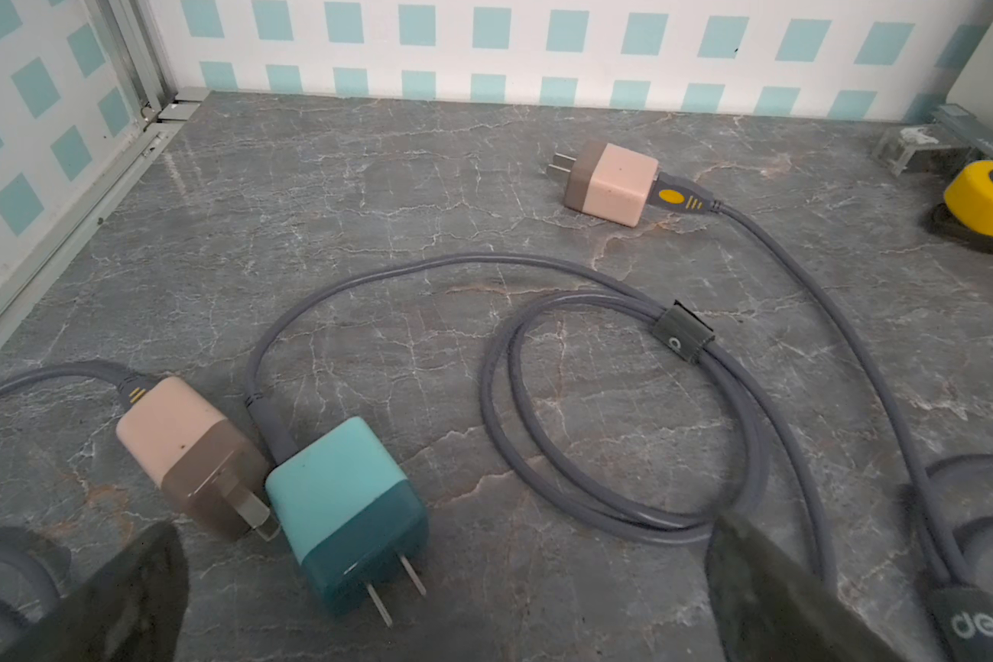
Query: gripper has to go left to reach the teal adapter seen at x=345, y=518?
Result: yes
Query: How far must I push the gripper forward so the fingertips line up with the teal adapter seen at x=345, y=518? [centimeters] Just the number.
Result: 5.0
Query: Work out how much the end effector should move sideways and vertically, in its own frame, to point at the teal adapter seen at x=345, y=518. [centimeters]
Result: 3.1 to the left / 5.4 down
